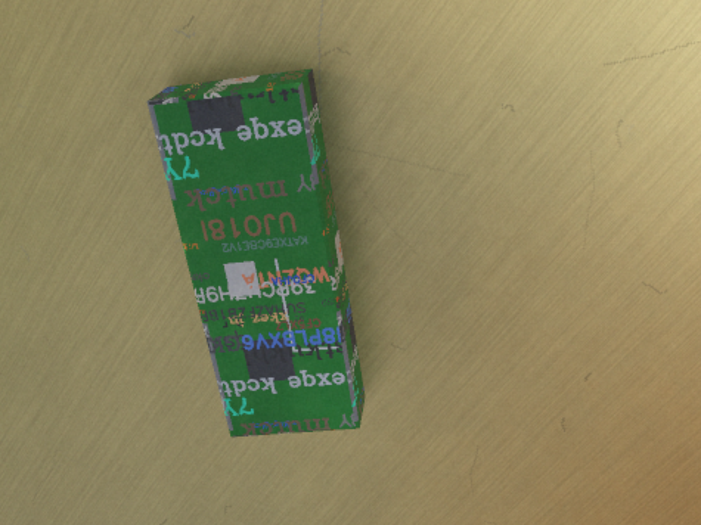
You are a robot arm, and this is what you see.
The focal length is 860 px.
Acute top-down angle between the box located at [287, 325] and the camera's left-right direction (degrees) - 82°
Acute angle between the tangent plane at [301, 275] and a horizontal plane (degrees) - 0°
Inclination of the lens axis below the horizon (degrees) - 67°
